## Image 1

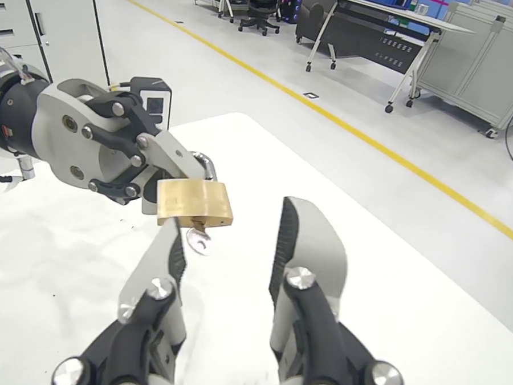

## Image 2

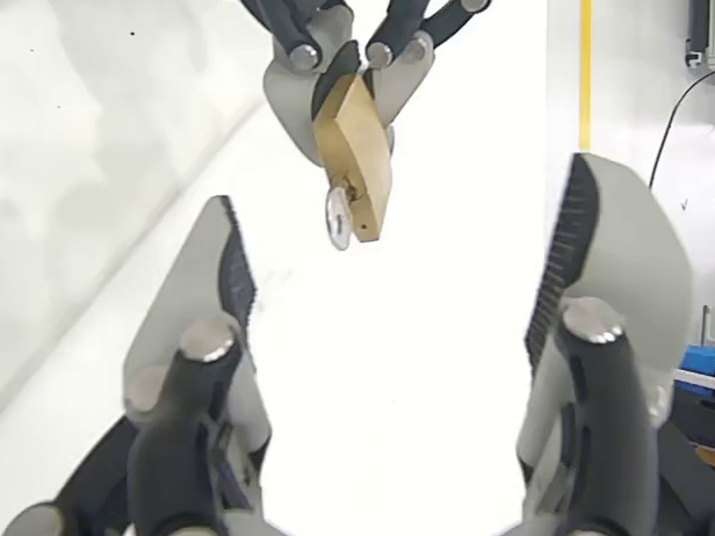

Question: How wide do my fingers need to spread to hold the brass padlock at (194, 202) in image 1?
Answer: 3.3 cm.

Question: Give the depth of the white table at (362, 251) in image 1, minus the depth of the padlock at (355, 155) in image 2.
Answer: 21.5 cm.

